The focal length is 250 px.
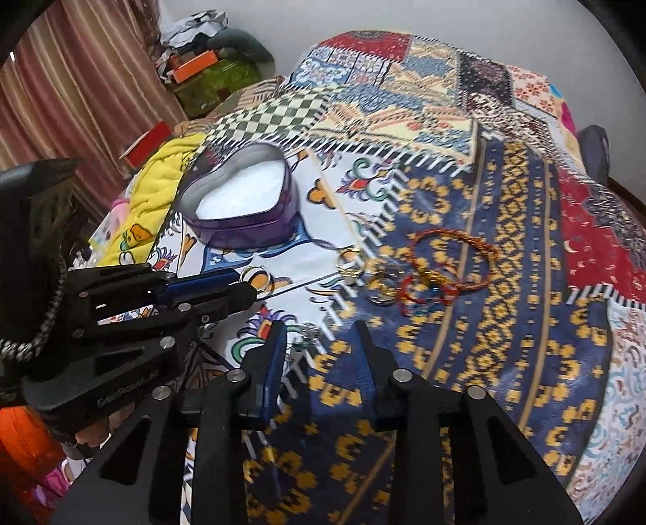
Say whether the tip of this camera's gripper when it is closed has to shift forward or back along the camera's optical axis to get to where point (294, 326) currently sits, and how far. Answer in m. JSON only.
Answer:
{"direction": "forward", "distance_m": 0.019}

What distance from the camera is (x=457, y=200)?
16.8 cm

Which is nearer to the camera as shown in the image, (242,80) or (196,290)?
(196,290)

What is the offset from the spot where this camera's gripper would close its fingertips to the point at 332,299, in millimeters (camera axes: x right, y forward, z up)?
(10, 25, 17)

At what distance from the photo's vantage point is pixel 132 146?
85.0cm

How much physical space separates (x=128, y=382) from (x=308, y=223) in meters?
0.157

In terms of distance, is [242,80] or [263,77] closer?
[242,80]

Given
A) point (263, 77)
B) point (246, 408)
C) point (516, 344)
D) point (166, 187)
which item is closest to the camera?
point (246, 408)

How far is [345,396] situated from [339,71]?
63.5 cm

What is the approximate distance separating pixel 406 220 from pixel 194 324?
158 mm

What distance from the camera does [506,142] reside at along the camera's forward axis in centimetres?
15.9

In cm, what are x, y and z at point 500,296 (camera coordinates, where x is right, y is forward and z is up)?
(12.3, 13.1, -1.9)

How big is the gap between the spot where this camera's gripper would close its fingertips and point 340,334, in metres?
0.018

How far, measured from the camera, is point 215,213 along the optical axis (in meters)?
0.183

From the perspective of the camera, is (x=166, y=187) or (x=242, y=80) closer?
(x=166, y=187)

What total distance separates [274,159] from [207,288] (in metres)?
0.129

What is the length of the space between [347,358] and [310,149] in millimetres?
198

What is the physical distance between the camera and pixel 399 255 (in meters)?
0.160

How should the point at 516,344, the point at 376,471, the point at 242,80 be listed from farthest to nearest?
the point at 242,80 > the point at 516,344 > the point at 376,471

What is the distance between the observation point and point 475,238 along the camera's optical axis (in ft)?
0.507

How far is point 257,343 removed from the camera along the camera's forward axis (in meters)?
0.145

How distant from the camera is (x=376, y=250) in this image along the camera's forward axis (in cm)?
16.5

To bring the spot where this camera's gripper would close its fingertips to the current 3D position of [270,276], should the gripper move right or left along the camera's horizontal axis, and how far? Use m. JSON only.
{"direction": "left", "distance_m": 0.032}

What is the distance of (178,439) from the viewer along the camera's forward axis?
0.053 metres

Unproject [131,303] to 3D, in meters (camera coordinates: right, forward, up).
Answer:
(-0.114, 0.123, -0.022)

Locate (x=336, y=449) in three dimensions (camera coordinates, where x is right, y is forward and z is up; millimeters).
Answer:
(10, 92, -84)

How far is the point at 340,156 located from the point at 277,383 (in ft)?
0.659
